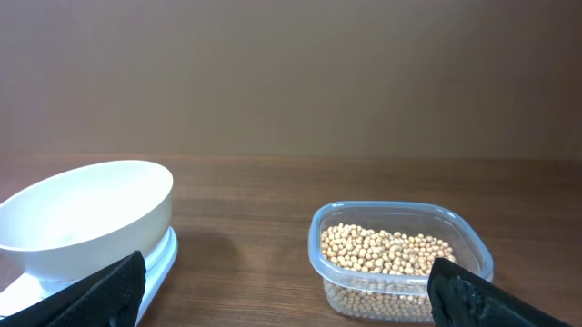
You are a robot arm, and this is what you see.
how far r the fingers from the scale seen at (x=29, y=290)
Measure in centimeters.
Close to 34.7 cm.
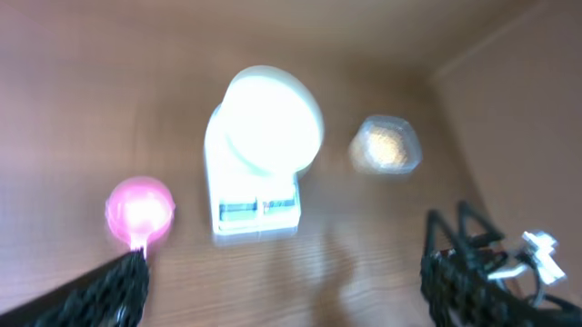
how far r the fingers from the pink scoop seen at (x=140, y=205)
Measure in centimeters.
Close to 34.6 cm.
